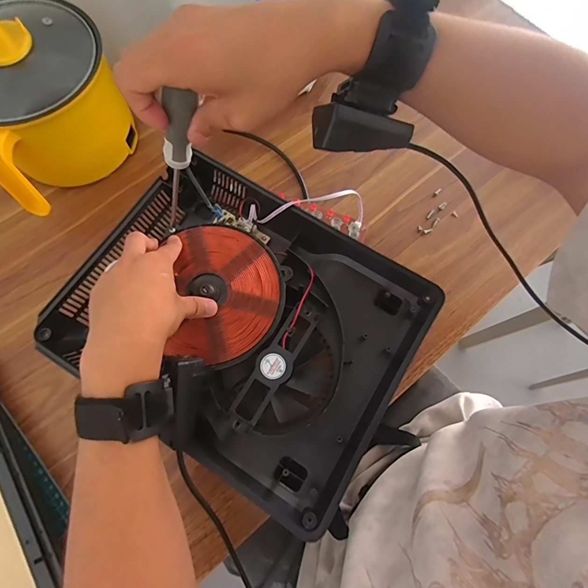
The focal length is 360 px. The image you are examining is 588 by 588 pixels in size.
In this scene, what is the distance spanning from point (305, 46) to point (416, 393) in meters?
0.455

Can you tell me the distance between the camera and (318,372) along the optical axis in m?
0.384

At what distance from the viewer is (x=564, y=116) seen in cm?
23.6

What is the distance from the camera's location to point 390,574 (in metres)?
0.288

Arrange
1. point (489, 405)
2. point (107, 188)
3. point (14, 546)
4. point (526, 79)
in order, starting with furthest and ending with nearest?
point (489, 405), point (107, 188), point (14, 546), point (526, 79)

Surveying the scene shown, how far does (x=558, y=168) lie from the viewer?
25.4cm

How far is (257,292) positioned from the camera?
14.77 inches

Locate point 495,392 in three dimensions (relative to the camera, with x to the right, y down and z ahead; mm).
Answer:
(677, 331, 1196)

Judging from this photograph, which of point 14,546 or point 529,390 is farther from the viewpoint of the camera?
point 529,390

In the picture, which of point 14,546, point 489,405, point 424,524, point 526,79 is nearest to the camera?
point 526,79

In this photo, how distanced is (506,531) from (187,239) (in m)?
0.371

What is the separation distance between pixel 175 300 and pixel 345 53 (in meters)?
0.213

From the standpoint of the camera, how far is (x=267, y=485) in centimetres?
34.0

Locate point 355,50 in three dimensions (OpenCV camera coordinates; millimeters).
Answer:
(36, -142, 207)

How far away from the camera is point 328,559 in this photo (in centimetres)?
43.7

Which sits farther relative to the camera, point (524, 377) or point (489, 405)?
point (524, 377)

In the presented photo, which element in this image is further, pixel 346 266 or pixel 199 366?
pixel 346 266

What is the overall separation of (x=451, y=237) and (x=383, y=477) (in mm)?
299

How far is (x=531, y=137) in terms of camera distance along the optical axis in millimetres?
250

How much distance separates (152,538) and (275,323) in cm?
20.3

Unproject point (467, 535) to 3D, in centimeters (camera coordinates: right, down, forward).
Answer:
(12.8, 17.9, 26.3)

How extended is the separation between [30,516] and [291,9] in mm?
459

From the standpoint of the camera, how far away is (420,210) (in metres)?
0.468
